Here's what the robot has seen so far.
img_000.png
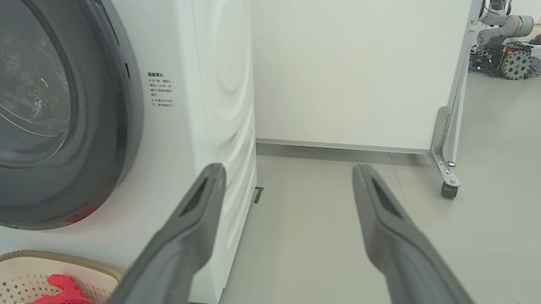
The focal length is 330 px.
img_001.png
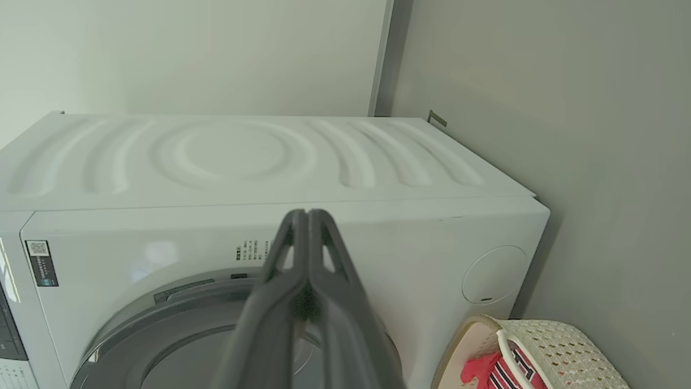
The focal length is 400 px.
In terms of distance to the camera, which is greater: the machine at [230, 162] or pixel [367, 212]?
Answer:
The machine at [230, 162].
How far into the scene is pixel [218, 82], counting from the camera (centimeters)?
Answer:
Around 98.8 centimetres.
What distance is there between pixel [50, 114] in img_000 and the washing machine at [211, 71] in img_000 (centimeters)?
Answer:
Around 25.6 centimetres.
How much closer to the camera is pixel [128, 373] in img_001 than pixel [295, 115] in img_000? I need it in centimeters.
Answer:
60.3 centimetres.
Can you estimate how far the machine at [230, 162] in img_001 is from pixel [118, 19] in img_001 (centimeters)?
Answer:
Around 51.7 centimetres.
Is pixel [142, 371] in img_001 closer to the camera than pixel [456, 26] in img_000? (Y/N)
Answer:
Y.
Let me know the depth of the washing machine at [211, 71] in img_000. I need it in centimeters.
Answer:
Around 50.6 centimetres.
